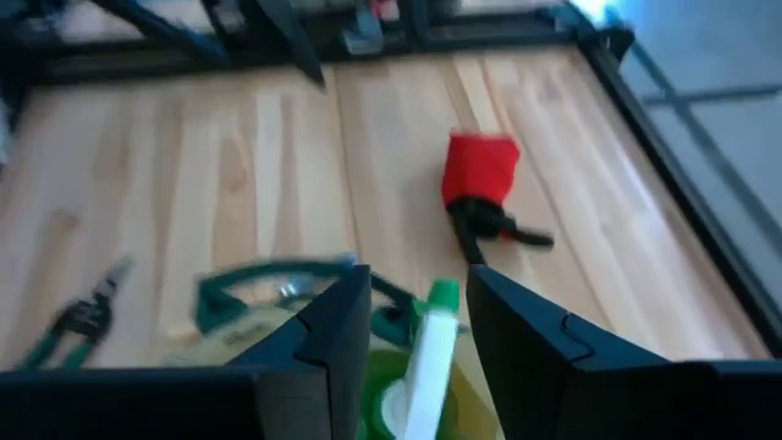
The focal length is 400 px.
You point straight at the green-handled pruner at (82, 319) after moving eleven inches to the left and six inches down.
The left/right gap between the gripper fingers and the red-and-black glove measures three inches to the right.
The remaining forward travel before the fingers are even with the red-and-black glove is eleven inches.
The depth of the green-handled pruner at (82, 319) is thirteen inches.
